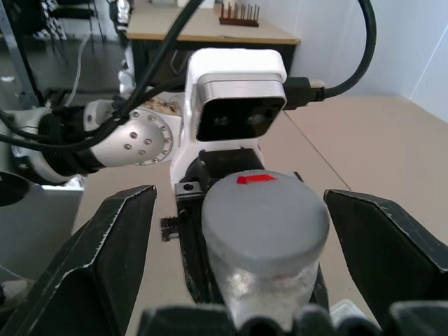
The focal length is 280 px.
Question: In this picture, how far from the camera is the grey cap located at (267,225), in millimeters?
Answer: Depth: 91mm.

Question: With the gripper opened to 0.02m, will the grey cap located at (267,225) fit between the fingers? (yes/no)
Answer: no

